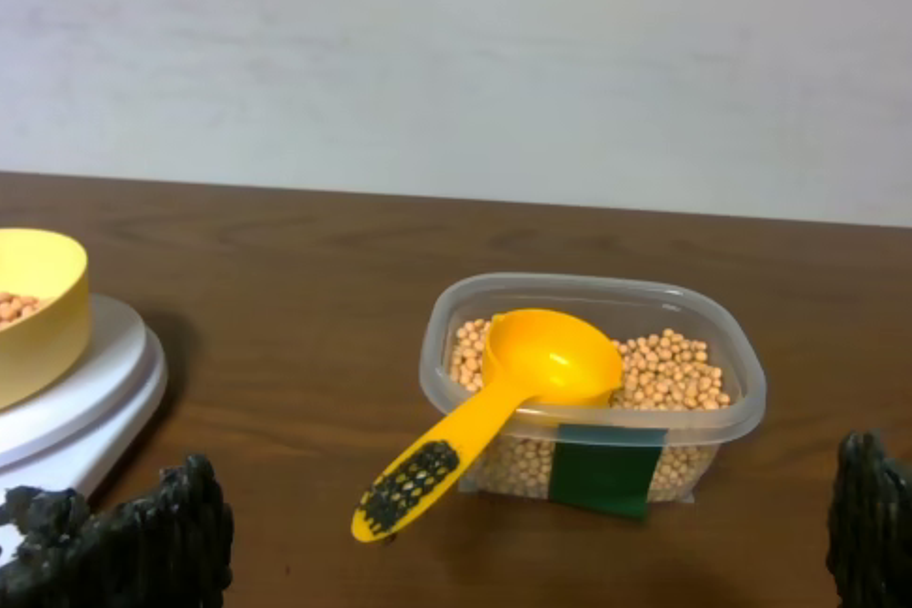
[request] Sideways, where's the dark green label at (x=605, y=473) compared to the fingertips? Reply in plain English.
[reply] The left/right gap between the gripper fingers and the dark green label at (x=605, y=473) measures 4.0 cm to the right.
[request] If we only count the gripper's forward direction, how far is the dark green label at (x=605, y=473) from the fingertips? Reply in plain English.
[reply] The axial distance from the jaws to the dark green label at (x=605, y=473) is 14.7 cm.
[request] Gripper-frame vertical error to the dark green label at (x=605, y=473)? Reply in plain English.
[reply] The TCP, moving up or down in the tool frame to center on the dark green label at (x=605, y=473), needs to go 11.7 cm down.
